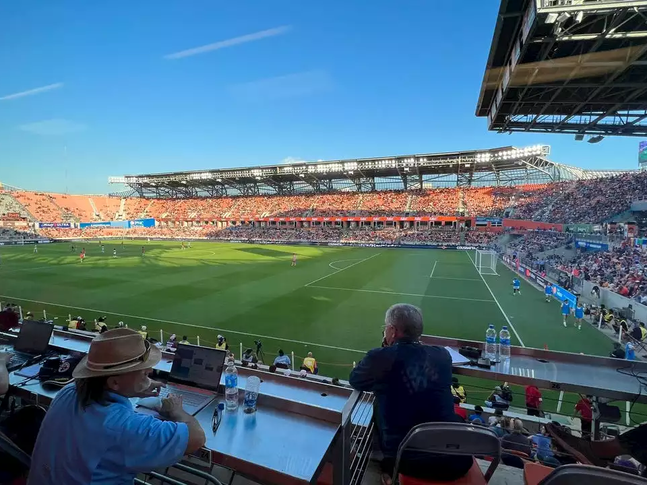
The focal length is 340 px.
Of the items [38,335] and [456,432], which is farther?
[38,335]

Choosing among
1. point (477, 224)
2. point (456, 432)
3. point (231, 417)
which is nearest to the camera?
point (456, 432)

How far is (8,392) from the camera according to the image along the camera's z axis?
124 inches

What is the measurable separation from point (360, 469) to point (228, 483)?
1038 millimetres

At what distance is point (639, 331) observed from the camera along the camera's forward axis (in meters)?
11.5

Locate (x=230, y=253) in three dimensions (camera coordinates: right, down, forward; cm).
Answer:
(-1028, 122, 3695)

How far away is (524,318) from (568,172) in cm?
5542

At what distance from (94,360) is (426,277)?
23.6m

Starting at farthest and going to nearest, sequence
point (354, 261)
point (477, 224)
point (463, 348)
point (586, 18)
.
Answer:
point (477, 224), point (354, 261), point (586, 18), point (463, 348)

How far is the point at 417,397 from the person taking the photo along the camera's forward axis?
2.61m

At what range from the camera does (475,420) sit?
4349 millimetres

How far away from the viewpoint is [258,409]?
2900mm

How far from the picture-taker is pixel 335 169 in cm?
5481

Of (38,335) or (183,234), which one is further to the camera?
(183,234)

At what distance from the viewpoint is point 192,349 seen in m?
3.31

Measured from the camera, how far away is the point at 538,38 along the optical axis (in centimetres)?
672

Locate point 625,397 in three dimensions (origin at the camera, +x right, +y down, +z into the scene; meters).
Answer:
(2.40, 1.24, 2.92)

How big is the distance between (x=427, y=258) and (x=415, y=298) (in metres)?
17.3

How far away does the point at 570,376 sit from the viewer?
3213 mm

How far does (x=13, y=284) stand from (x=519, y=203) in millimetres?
54297

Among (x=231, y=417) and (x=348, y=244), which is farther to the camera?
(x=348, y=244)

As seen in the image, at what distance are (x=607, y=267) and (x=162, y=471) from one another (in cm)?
2297

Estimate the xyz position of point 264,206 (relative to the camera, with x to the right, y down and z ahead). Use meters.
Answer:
(-11.60, -6.95, 65.93)
